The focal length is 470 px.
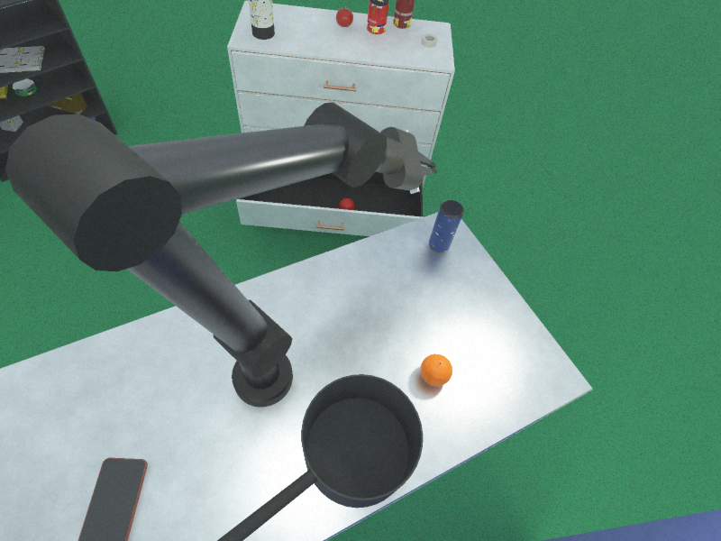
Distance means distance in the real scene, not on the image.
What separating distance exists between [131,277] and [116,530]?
1357 mm

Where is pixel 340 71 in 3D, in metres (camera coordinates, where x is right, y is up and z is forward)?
(-0.069, 0.676, 1.586)

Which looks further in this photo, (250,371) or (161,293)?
(250,371)

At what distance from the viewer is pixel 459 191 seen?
2345mm

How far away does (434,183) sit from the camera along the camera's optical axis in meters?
2.363

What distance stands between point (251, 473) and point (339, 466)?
0.154 meters

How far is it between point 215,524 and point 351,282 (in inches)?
20.95

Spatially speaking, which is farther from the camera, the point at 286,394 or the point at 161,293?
the point at 286,394

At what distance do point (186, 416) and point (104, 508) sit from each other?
0.604ft

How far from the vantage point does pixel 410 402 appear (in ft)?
2.614

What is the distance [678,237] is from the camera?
7.515 feet

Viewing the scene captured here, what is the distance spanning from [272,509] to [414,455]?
251mm

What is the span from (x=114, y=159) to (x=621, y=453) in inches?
74.97

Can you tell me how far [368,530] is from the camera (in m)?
1.488

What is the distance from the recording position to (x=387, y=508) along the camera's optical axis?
1527 millimetres

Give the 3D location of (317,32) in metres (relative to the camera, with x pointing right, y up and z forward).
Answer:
(-0.150, 0.837, 1.639)

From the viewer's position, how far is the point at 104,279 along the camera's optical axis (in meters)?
1.910

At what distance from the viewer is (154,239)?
381mm

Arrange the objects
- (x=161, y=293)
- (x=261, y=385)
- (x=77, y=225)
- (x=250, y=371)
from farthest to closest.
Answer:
1. (x=261, y=385)
2. (x=250, y=371)
3. (x=161, y=293)
4. (x=77, y=225)

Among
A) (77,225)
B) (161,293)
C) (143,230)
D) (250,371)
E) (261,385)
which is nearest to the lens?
(77,225)

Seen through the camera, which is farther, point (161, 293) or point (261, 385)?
point (261, 385)

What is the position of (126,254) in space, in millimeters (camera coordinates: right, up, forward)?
(-184, 12, 368)

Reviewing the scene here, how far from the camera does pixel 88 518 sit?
75.8 cm
